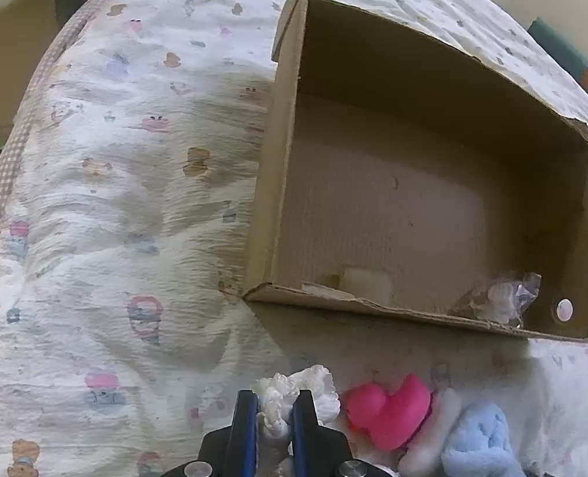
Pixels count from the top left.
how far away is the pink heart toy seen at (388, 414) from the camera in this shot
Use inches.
7.0 inches.
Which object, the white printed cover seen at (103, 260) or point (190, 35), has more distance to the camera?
Point (190, 35).
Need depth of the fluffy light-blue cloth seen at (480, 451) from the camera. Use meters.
0.157 meters.
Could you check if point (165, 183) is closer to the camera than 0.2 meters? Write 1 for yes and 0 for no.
0
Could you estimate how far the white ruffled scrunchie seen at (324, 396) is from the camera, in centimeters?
11.9 centimeters.
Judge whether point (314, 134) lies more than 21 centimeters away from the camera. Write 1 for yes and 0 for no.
1
